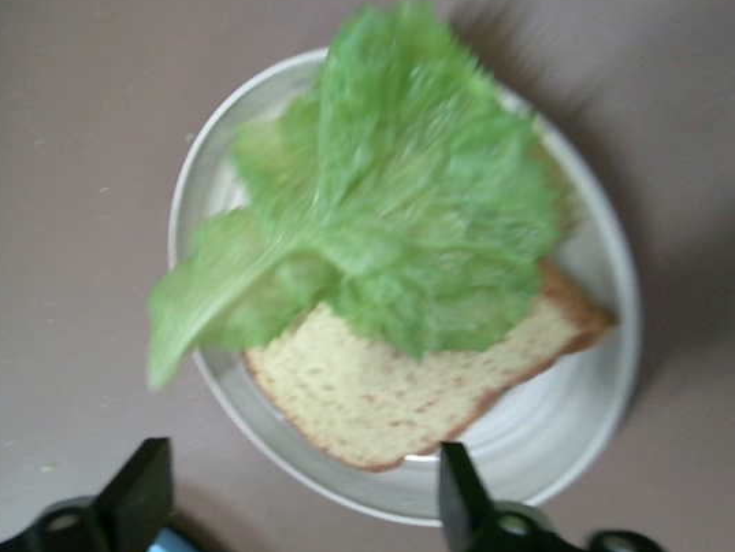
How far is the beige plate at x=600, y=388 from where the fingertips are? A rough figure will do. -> It measures 4 inches.
